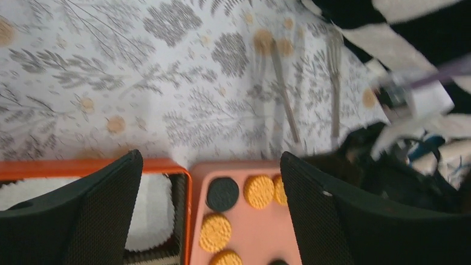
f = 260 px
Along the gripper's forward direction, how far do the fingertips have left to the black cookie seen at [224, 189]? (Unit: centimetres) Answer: 6.6 centimetres
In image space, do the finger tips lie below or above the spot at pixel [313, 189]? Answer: above
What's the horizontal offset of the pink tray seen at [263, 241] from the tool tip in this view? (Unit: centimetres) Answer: right by 7.2 centimetres
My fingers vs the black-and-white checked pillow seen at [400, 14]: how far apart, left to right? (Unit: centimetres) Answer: right by 21.5 centimetres
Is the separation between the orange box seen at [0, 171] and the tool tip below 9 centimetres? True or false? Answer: false
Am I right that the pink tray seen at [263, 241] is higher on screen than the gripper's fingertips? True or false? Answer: false
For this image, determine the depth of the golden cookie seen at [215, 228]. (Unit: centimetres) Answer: 33.0 centimetres
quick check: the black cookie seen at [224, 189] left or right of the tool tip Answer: right
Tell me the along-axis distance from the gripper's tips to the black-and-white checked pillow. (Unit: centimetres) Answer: 20.5 centimetres
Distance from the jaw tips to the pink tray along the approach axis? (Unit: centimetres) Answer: 3.0 centimetres
